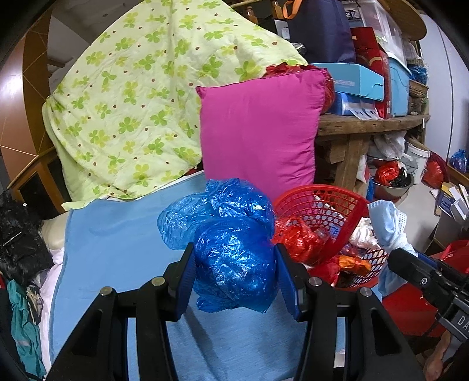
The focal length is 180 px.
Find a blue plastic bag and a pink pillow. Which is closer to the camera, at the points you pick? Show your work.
Blue plastic bag: pixel (235, 258), depth ~ 9.9 cm
Pink pillow: pixel (259, 126), depth ~ 37.8 cm
Comparison: 9.9 < 37.8
Answer: blue plastic bag
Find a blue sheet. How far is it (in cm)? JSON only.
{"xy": [114, 246], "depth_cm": 49.7}
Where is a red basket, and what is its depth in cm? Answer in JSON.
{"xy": [326, 207], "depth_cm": 36.4}
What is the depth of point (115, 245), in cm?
50.1
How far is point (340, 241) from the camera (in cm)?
22.5
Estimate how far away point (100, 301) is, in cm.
5.4
